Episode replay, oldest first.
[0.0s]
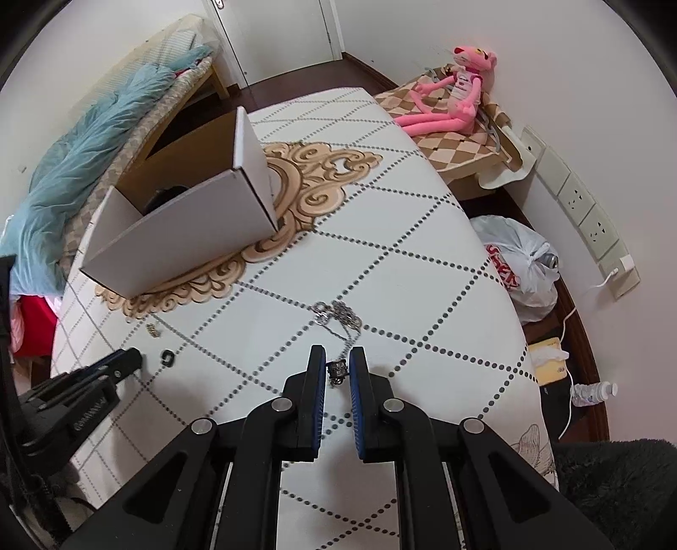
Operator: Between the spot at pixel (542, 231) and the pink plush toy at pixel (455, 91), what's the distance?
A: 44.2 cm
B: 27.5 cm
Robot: A
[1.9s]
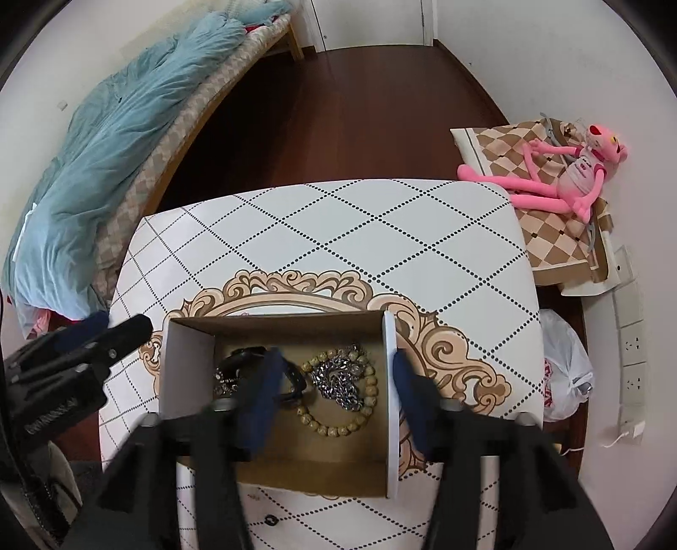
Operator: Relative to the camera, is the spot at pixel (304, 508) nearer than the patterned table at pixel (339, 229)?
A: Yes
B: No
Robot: A
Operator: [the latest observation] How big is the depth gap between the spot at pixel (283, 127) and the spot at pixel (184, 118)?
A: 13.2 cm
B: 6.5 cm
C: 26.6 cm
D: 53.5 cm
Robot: D
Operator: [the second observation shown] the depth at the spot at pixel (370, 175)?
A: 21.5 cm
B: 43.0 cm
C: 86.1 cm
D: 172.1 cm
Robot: C
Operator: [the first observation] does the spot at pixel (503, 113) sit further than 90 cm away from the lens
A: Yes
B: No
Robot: B
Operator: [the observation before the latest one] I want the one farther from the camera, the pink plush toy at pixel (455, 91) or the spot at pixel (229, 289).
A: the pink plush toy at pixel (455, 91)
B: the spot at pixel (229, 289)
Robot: A
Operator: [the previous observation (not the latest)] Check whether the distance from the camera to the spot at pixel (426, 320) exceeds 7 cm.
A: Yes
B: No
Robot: A
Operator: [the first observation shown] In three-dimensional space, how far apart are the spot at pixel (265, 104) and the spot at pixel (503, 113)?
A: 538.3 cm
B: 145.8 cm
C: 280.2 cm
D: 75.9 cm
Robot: B
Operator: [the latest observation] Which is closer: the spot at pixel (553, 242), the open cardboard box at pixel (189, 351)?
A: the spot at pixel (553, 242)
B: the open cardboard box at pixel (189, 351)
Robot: B
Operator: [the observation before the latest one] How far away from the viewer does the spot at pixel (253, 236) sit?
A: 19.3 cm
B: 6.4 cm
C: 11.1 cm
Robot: A
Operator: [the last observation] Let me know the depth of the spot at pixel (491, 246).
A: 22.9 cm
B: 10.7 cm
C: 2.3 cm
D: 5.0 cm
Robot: A
